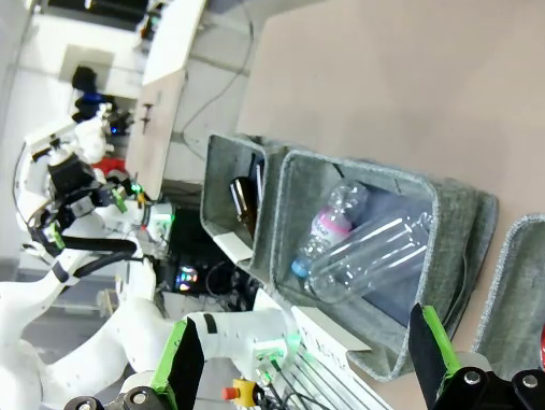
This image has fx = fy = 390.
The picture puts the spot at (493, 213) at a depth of 0.36m.
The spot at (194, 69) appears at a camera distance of 1.72m.
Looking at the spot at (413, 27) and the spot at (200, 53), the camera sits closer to the spot at (413, 27).
